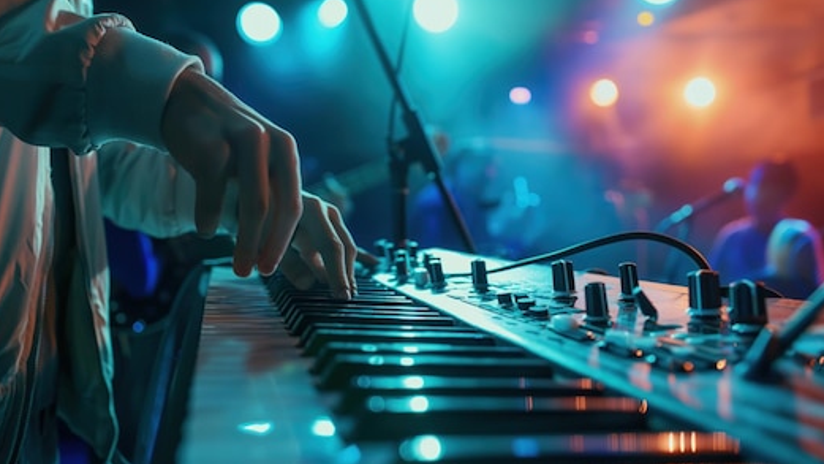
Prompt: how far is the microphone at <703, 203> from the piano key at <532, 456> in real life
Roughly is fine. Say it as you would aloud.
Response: One hundred thirty centimetres.

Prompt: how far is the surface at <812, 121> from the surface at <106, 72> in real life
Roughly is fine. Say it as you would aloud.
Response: One hundred seventy-four centimetres.

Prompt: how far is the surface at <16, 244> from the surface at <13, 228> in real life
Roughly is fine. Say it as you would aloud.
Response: One centimetre.

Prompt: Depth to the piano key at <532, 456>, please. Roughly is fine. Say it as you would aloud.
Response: Seventeen centimetres.

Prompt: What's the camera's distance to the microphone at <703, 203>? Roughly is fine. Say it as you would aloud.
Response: One hundred thirty-one centimetres.

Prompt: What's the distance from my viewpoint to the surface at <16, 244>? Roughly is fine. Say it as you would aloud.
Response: Thirty-seven centimetres.

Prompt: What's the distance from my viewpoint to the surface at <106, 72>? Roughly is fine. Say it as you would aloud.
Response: Twenty-five centimetres.

